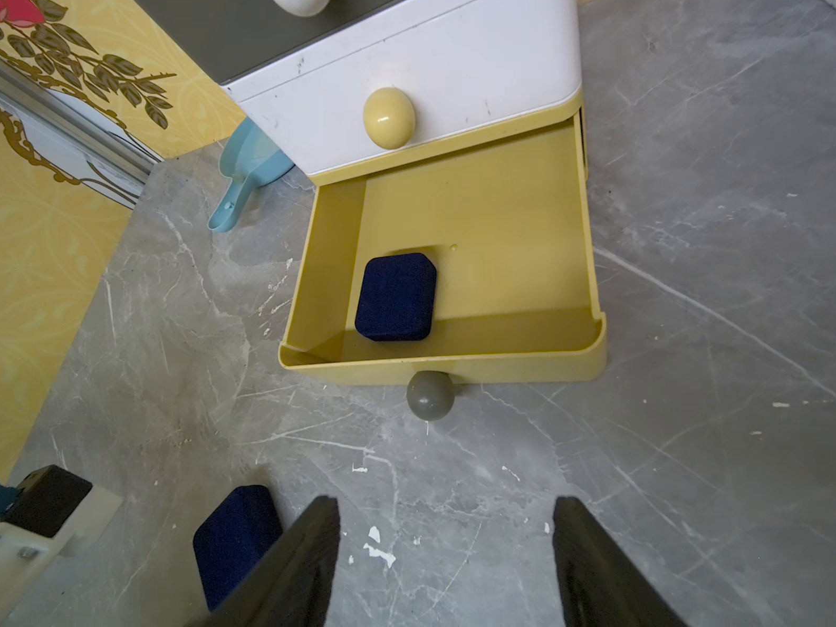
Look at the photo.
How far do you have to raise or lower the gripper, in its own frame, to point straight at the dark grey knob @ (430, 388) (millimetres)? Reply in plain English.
For the arm to point straight at the dark grey knob @ (430, 388), its up/down shift in the tool frame is 37 millimetres down.
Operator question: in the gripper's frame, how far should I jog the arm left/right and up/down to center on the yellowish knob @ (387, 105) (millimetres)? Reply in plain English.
In the gripper's frame, pointing the fingers straight at the yellowish knob @ (387, 105) calls for a shift of 28 millimetres to the left and 95 millimetres up.
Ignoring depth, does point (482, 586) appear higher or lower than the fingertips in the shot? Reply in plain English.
In the shot, point (482, 586) appears lower than the fingertips.
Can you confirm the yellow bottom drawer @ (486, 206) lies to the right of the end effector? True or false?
True.
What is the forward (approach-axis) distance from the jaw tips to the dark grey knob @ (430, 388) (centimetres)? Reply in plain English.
The along-axis distance from the fingertips to the dark grey knob @ (430, 388) works out to 9.9 centimetres.
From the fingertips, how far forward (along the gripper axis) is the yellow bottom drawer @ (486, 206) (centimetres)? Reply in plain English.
Ignoring sideways offset, the yellow bottom drawer @ (486, 206) is ahead of the fingertips along the gripper's pointing direction by 21.9 centimetres.
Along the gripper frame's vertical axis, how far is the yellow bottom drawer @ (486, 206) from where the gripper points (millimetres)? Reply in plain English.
The up/down offset of the yellow bottom drawer @ (486, 206) from the tool axis, in the gripper's frame, is 33 millimetres up.
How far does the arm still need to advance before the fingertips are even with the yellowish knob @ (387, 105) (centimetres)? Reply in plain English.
Only counting the approach direction, the yellowish knob @ (387, 105) is forward of the fingertip plane by 14.6 centimetres.
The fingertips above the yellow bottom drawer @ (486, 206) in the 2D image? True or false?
False.
